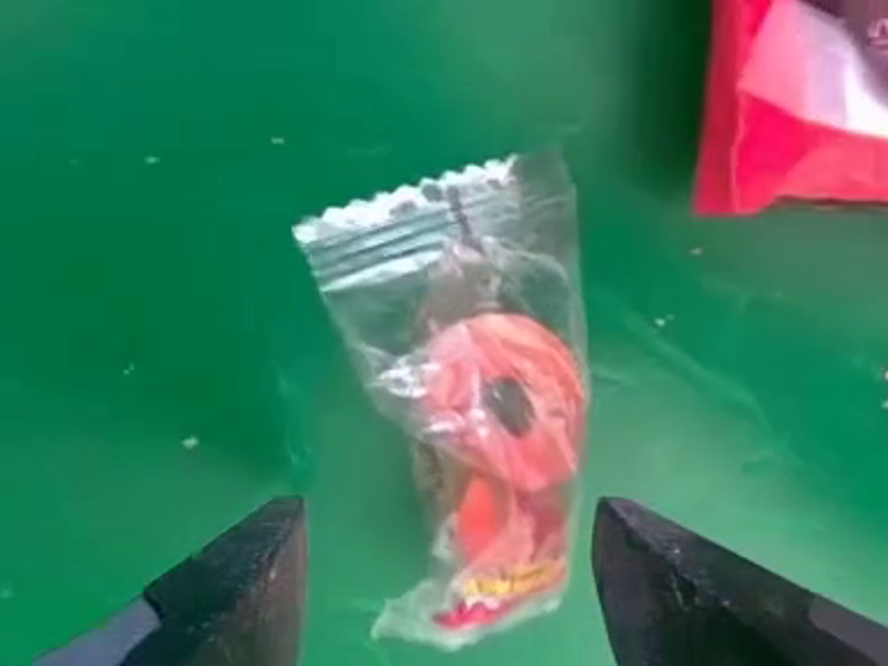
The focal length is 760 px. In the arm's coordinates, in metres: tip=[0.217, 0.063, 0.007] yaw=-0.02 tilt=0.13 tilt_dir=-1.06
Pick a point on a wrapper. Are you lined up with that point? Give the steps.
Wrapper: pixel (440, 257)
Going straight down, the gripper lands at: (463, 512)
Offset right in the image: about -0.004 m
Offset up in the image: about 0.038 m
Image right, in the arm's axes = (cos(yaw), sin(yaw)) = (cos(-0.02), sin(-0.02)) = (1.000, -0.020)
Image up, in the arm's axes = (-sin(yaw), cos(yaw)) = (0.020, 1.000)
Move = offset right * image right + offset up * image up = -0.004 * (1.000, -0.020) + 0.038 * (0.020, 1.000) = (-0.003, 0.038) m
New position = tip + move = (0.217, 0.063) + (-0.003, 0.038) = (0.214, 0.101) m
Distance to move = sqrt((-0.003)^2 + 0.038^2) = 0.038 m
Lined up (within 0.02 m)? 0.038 >= 0.02, so no
